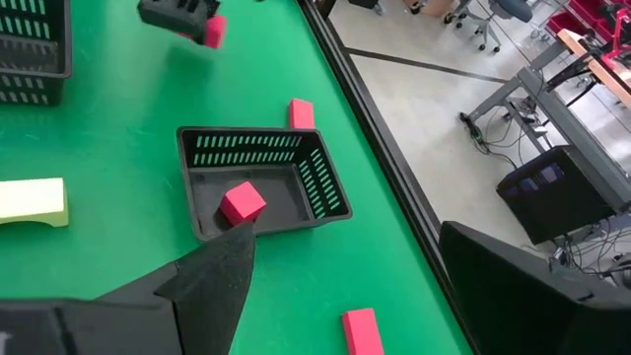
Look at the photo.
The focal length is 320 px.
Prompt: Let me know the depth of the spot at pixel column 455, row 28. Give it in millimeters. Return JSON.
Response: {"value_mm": 3510}

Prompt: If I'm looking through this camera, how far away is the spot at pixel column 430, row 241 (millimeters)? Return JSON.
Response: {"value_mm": 399}

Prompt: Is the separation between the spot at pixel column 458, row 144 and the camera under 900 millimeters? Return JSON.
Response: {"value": false}

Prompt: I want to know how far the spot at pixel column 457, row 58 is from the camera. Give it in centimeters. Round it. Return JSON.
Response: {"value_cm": 307}

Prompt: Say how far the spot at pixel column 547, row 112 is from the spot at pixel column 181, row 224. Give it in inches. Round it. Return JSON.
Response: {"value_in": 100}

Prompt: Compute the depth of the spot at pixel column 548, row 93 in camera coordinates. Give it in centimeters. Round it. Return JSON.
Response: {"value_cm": 215}

